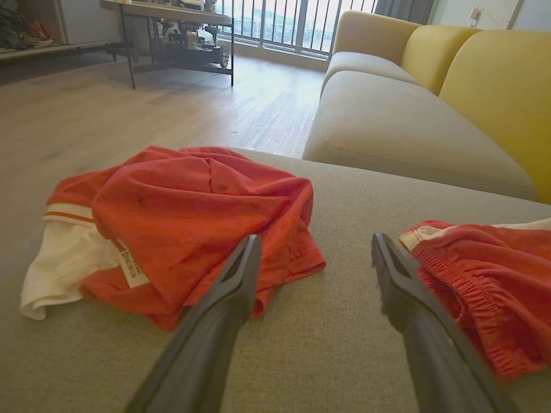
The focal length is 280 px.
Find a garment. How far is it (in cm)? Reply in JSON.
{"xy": [173, 205], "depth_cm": 20.4}
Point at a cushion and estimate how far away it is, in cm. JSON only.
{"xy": [387, 129], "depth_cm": 69.6}
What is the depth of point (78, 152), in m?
1.062
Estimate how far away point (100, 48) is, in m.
2.363
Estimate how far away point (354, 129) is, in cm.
68.1
